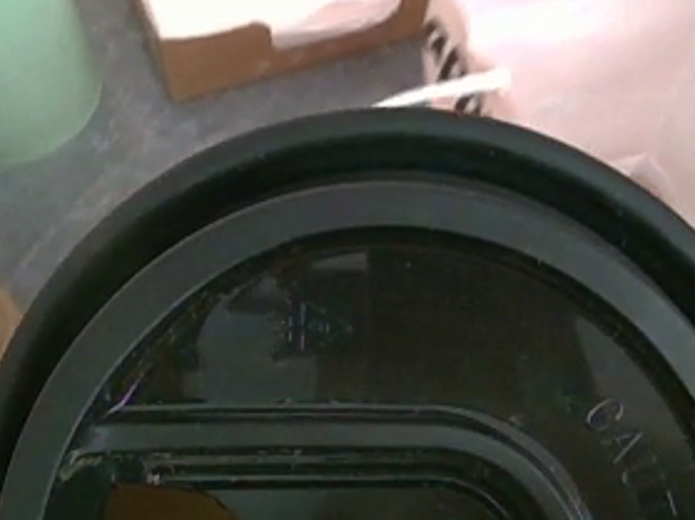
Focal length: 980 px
If I'm looking through this camera, how far away is the spot at pixel (638, 334) (centimetres)? Answer: 8.7 centimeters
23 centimeters: is the spot at pixel (23, 90) farther than that from the camera? (Y/N) Answer: Y
Need to know how much deeper the spot at pixel (198, 128) is than the takeout coffee at pixel (392, 436). In centimetres, please. Answer "absent" if you can't see it. Answer: 48.9 centimeters
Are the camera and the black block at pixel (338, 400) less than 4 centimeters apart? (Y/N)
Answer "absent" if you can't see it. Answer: absent
